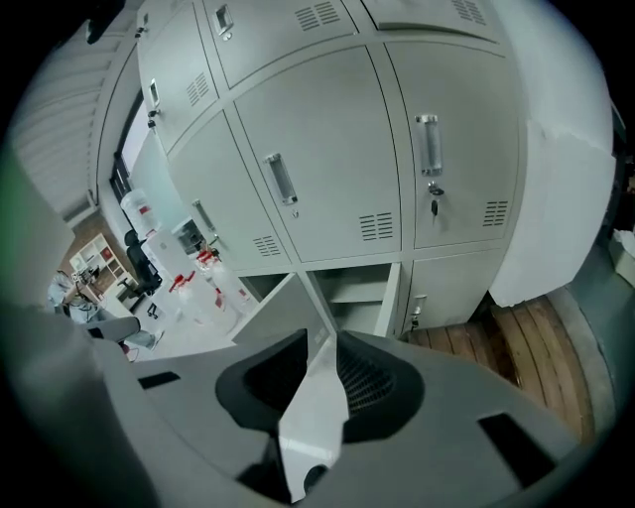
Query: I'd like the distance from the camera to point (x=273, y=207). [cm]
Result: 34.0 cm
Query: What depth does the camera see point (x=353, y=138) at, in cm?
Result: 22.5 cm
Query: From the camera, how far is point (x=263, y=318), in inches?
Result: 14.6 in
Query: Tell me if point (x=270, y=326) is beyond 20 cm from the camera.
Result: yes
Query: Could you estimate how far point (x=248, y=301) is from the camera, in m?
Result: 0.971 m
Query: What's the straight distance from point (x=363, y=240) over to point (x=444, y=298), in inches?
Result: 13.4 in
